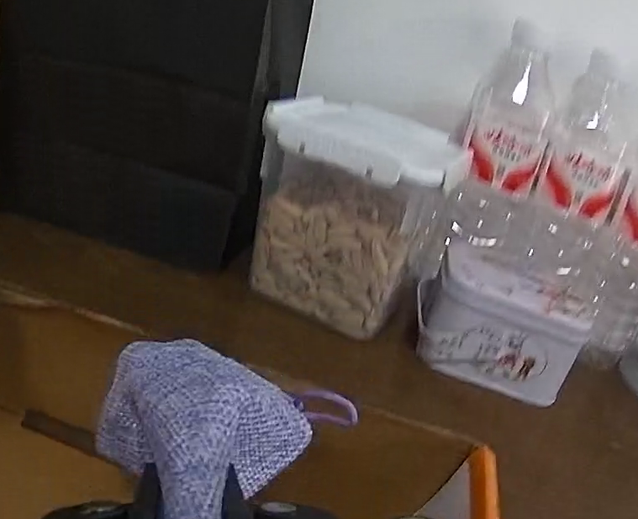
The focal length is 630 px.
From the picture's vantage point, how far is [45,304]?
23.4cm

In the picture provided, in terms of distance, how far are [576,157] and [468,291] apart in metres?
0.138

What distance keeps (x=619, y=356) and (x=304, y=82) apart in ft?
1.100

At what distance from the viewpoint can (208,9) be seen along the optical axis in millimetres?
367

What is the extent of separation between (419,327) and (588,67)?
0.766 feet

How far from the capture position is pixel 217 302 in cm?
40.4

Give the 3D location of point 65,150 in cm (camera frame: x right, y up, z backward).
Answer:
(-18.1, 8.3, -42.4)

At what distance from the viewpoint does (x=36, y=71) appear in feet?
1.351

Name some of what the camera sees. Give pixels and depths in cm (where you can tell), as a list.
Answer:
- clear grain container (336, 235)
- white tin (496, 338): 38.4 cm
- purple woven pouch (199, 437): 11.7 cm
- black paper bag (145, 18): 38.1 cm

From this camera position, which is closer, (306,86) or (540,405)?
(540,405)

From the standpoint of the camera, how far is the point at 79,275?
392 mm

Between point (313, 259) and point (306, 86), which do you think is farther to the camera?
point (306, 86)

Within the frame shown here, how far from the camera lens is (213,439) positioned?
0.386 ft

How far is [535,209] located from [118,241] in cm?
30.2

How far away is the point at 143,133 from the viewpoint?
409mm

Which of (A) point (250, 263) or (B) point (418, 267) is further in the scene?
(A) point (250, 263)

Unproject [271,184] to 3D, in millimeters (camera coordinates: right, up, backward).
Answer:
(-29, 47, -391)

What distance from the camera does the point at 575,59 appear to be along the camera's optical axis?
426 millimetres
